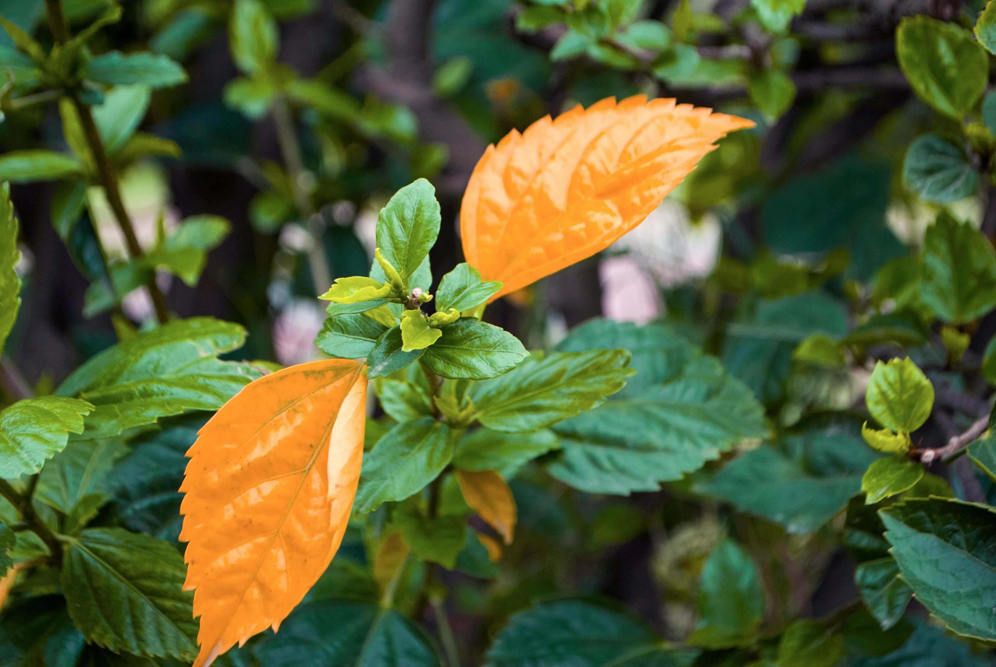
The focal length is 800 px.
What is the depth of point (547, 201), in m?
0.198
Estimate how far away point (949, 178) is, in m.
0.233
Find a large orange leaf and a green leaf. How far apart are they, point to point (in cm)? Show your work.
Large orange leaf: pixel (578, 182), depth ~ 19.9 cm
Green leaf: pixel (652, 414), depth ~ 24.5 cm
Offset in the image plane ~ 6.8 cm
Depth offset = 24.5 - 19.9 = 4.6 cm
Straight-line distance = sqrt(offset in the image plane**2 + depth offset**2) = sqrt(6.8**2 + 4.6**2) = 8.2 cm
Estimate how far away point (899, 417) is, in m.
0.205
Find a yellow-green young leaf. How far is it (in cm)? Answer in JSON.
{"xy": [942, 64], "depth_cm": 23.1}
